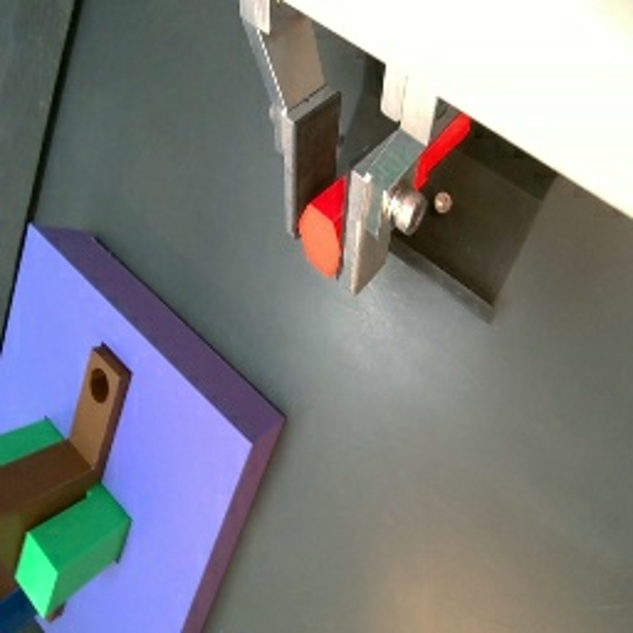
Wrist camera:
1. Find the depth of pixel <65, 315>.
Approximately 0.297 metres
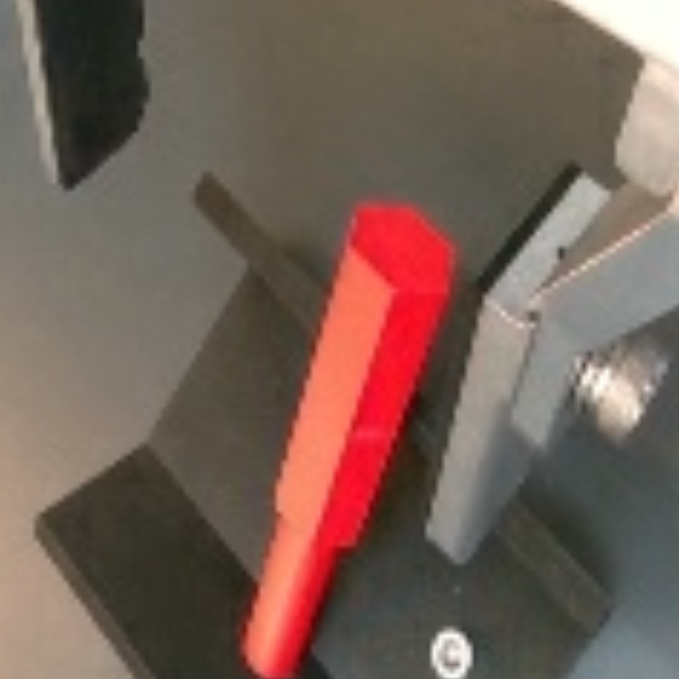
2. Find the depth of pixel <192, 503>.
Approximately 0.255 metres
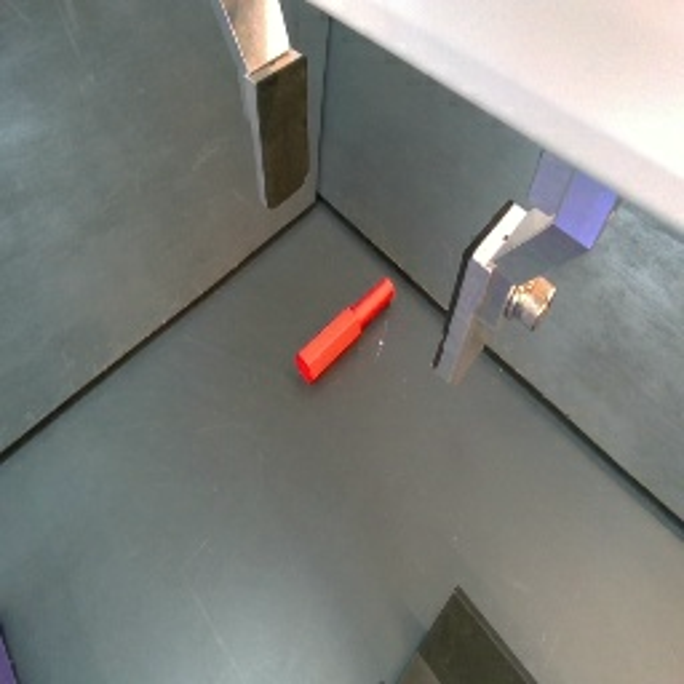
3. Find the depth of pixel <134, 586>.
Approximately 0.269 metres
